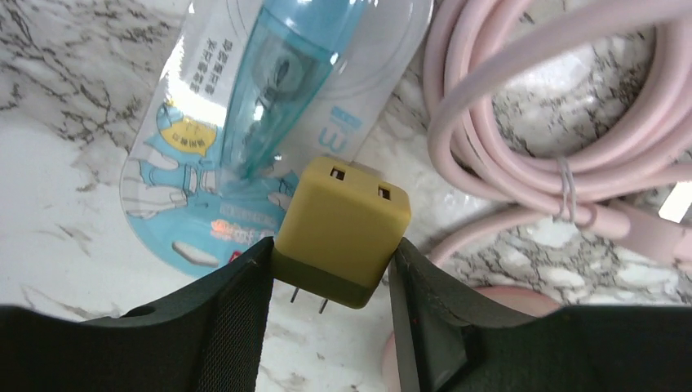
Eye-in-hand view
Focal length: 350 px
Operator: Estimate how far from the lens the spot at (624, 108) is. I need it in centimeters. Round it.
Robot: Roughly 13 centimeters
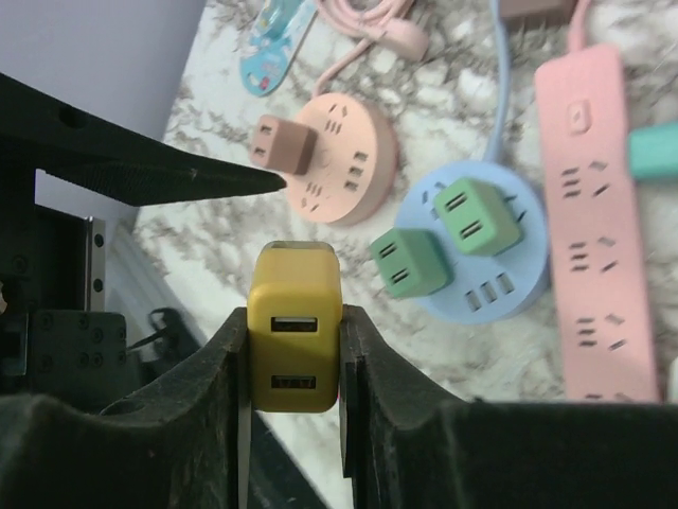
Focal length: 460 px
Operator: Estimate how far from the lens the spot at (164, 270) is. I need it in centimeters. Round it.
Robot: Roughly 60 centimeters
